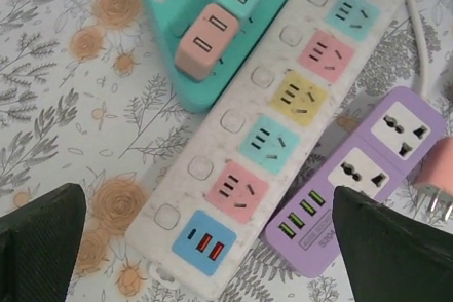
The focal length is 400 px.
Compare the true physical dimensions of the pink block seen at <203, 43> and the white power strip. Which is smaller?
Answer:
pink block
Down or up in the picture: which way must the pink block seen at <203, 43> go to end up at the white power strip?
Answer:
down
